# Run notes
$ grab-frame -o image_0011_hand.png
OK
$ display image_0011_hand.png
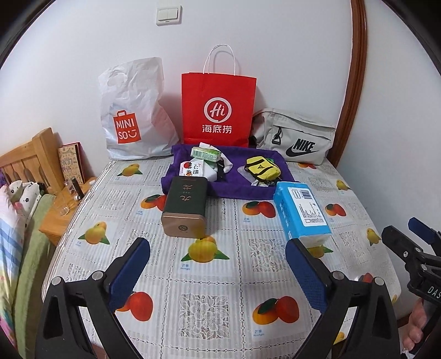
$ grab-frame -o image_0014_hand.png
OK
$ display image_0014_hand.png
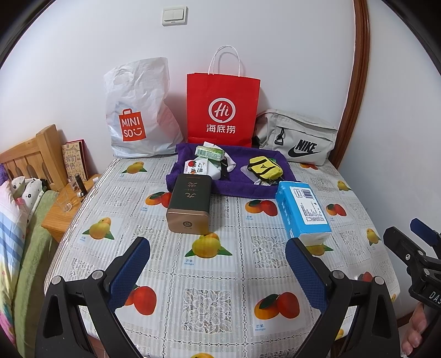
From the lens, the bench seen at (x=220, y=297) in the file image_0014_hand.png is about 241 mm away.
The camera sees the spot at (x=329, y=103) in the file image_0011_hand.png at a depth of 570 mm.
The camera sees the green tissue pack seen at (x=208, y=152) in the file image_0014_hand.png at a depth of 446 mm.
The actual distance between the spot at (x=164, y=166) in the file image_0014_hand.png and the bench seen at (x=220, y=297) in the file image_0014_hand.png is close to 401 mm.
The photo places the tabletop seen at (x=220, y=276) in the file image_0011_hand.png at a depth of 269 mm.
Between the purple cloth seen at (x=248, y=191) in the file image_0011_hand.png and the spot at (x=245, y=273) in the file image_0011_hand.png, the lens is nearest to the spot at (x=245, y=273) in the file image_0011_hand.png.
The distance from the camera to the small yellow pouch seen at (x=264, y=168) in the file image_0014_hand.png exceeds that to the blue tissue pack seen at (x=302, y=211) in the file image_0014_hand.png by 152 mm.
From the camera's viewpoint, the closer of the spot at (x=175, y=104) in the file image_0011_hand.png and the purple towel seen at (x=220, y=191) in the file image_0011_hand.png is the purple towel seen at (x=220, y=191) in the file image_0011_hand.png.
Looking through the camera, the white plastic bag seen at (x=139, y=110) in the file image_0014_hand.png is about 398 mm away.
